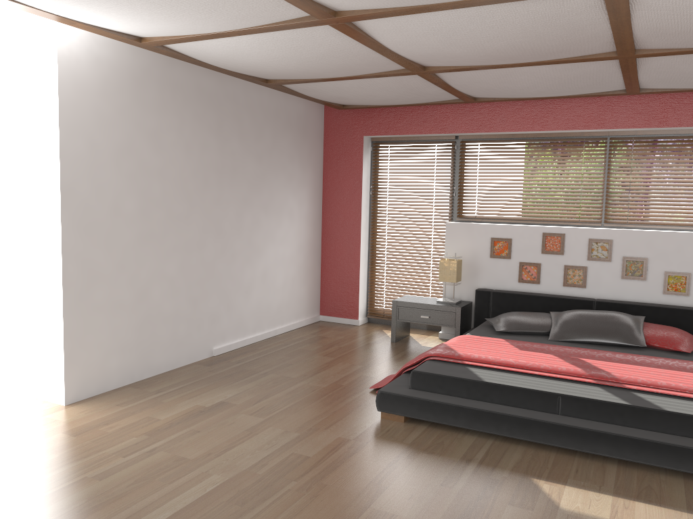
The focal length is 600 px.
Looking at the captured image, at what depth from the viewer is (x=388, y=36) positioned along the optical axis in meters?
3.53

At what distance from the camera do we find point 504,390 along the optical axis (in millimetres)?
3632

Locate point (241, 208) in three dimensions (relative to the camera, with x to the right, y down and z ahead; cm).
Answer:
(-97, -47, 551)

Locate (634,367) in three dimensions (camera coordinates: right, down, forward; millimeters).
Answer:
(1871, 706, 3900)

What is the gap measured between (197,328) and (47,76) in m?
2.26

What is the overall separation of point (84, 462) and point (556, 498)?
239 centimetres

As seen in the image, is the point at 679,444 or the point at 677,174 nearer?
the point at 679,444

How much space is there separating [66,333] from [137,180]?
1196mm

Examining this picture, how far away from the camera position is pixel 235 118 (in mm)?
5348

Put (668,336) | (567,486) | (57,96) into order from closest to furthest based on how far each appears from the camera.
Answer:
(567,486) → (57,96) → (668,336)

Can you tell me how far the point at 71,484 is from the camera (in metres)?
2.89

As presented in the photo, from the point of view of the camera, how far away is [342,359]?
5.30 meters

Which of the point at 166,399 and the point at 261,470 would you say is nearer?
the point at 261,470

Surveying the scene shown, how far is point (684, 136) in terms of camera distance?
17.5 ft

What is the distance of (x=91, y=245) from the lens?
406 cm

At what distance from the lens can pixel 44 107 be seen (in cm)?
383

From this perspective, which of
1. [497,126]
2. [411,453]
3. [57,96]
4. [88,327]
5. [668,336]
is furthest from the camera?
[497,126]

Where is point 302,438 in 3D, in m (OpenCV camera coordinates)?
(-0.26, 1.05, 3.51)

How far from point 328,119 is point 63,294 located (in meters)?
3.73

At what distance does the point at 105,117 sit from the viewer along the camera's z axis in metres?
4.09

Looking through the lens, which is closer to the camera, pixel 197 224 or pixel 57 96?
pixel 57 96

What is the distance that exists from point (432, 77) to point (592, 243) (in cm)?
219

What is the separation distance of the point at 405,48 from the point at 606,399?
241cm
